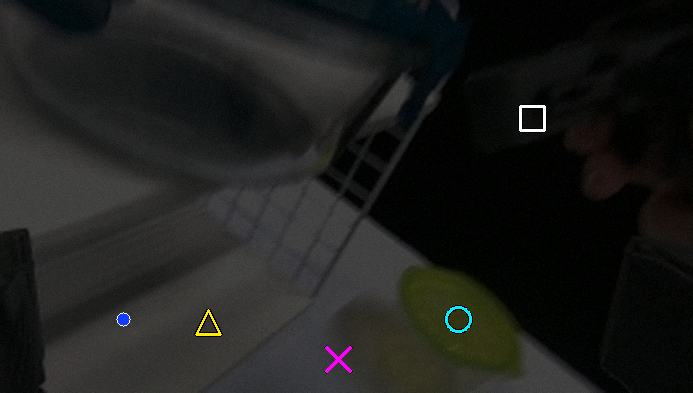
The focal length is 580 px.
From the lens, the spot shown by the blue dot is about 34.8 cm away.
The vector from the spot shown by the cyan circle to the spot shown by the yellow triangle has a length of 18.8 cm.
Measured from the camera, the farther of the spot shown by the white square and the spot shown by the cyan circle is the spot shown by the cyan circle.
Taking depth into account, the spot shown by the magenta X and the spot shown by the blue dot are 16.6 cm apart.
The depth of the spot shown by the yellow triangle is 38.2 cm.
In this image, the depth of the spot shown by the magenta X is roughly 43.4 cm.
